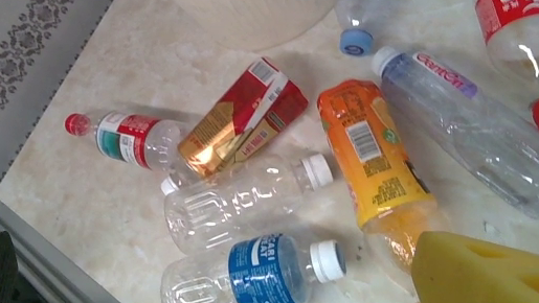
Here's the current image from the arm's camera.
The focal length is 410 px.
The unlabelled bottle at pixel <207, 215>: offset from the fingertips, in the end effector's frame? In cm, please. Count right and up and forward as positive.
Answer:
-0.3, -19.3, 22.7
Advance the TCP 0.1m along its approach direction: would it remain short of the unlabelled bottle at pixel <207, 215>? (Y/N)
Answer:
Y
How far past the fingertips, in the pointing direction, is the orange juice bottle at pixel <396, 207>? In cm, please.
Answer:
16.8
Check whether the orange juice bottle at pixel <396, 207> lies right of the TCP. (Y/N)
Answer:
Y
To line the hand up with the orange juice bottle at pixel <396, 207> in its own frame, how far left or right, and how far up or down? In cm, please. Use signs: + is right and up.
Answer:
13.6, -13.2
